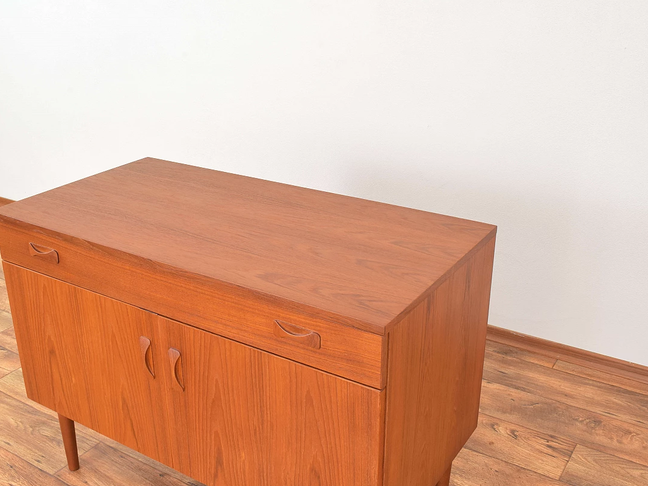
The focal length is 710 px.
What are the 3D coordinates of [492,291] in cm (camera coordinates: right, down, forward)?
(60, 17, 253)

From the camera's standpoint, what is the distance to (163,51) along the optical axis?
2.98 metres

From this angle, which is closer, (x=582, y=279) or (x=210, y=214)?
(x=210, y=214)

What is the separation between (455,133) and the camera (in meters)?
2.39

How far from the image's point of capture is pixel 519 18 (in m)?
2.15

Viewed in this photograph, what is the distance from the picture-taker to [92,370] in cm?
172

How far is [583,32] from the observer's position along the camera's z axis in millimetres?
2087

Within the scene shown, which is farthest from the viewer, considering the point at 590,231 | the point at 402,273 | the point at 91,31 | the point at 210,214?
the point at 91,31

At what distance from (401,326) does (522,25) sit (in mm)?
1280

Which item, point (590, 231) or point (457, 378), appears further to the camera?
point (590, 231)

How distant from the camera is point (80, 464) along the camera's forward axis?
205cm

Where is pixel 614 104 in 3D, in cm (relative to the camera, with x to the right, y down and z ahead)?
(86, -41, 211)

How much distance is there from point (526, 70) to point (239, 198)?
3.32 ft

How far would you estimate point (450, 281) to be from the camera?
1.44m

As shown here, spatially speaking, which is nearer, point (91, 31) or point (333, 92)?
point (333, 92)

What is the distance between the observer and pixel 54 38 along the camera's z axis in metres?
3.31

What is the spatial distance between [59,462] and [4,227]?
756 mm

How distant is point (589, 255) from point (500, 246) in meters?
0.29

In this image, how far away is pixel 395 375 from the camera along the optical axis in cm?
130

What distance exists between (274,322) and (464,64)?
1.31 m

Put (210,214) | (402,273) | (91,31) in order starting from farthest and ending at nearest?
1. (91,31)
2. (210,214)
3. (402,273)

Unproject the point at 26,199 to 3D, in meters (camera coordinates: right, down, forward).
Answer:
(-0.75, -0.11, 1.78)

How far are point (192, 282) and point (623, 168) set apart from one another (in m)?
1.41
